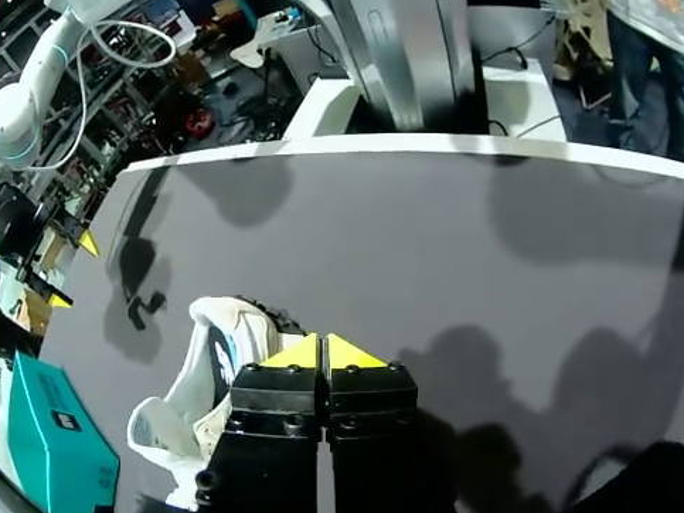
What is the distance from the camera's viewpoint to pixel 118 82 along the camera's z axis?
1536mm

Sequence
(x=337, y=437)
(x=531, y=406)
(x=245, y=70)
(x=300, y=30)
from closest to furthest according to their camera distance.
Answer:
(x=337, y=437) → (x=531, y=406) → (x=300, y=30) → (x=245, y=70)

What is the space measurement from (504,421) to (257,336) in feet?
0.801

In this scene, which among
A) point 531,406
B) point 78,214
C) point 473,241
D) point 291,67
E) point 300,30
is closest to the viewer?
point 531,406

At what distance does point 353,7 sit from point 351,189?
0.377m

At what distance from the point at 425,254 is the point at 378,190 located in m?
0.112

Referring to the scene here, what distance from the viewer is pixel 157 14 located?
2.887 m

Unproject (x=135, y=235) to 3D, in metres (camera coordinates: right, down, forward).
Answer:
(-0.460, -0.035, 0.553)

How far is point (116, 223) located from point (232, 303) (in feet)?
2.048

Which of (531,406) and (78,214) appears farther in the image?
(78,214)

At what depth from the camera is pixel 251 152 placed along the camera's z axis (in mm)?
533

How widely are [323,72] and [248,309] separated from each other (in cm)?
103.7

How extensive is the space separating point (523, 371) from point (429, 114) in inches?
24.30

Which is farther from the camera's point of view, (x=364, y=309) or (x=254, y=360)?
(x=364, y=309)

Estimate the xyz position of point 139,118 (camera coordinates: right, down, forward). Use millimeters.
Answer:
(-1696, -1106, 1882)

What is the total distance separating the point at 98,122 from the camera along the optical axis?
1570 millimetres

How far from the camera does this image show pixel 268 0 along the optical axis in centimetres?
84.5

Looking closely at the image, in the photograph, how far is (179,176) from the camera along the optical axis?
1.946 ft

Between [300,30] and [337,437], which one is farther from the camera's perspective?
[300,30]

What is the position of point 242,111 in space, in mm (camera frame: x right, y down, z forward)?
(-792, -1140, 2090)

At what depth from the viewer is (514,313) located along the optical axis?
0.258m

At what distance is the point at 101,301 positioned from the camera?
0.502 m

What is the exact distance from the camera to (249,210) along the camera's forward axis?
1.468 ft
